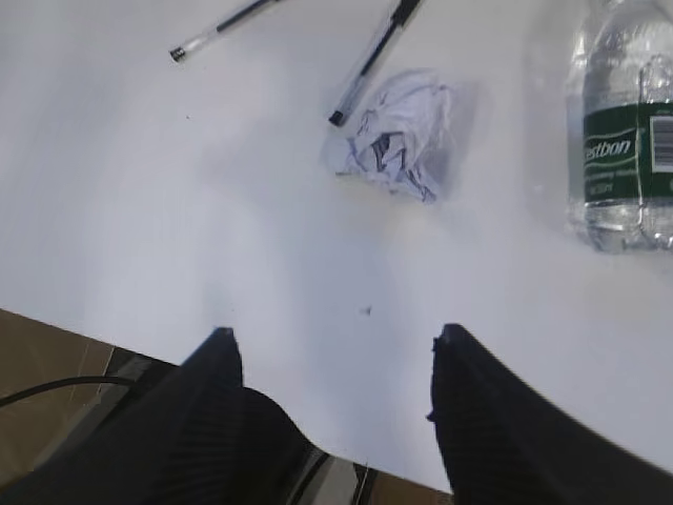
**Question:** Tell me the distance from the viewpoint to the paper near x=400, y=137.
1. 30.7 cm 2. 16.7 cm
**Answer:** 1

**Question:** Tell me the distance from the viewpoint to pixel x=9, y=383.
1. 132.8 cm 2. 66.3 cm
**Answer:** 1

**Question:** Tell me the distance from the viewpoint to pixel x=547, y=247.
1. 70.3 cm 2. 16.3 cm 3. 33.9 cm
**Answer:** 3

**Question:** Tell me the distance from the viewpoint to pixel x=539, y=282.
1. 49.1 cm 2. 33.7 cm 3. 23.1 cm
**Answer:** 2

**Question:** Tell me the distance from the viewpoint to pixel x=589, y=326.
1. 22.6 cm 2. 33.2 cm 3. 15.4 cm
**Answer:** 2

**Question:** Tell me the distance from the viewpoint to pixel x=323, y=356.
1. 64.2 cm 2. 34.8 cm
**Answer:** 2

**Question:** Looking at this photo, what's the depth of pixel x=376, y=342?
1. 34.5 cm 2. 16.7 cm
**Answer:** 1

